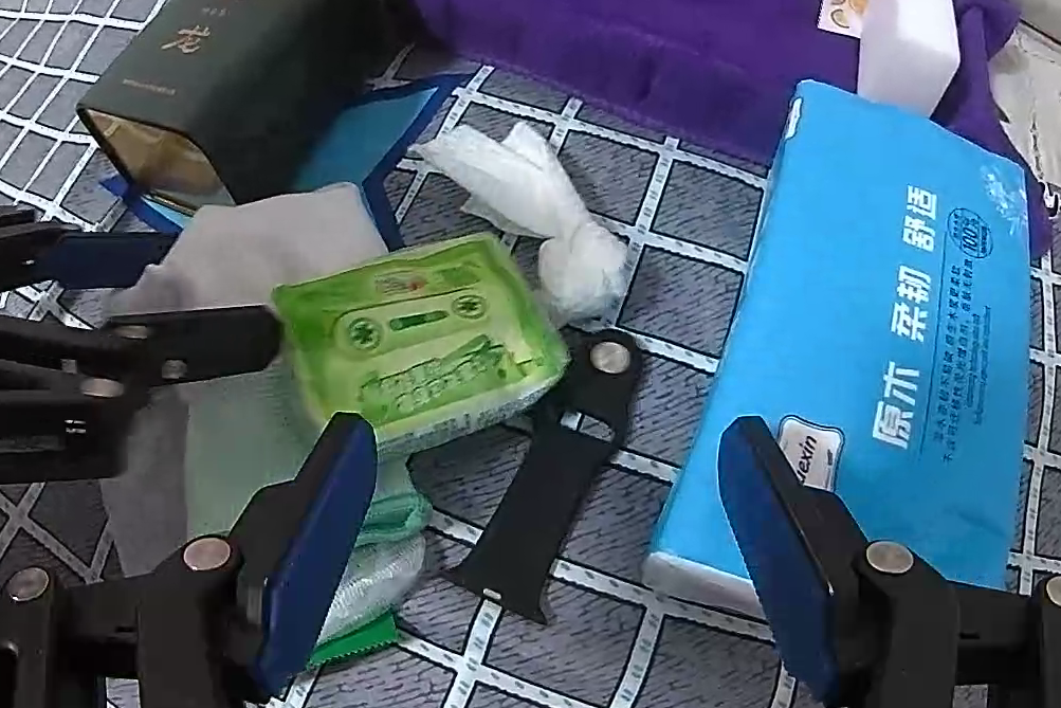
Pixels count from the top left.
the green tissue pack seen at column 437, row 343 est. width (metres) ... 0.074
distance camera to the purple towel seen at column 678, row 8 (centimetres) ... 29.4
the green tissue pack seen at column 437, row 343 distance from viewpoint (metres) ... 0.181
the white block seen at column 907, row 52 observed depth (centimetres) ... 21.7
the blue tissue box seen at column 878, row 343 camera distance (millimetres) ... 143
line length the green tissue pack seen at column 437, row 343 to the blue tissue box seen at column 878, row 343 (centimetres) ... 11.8
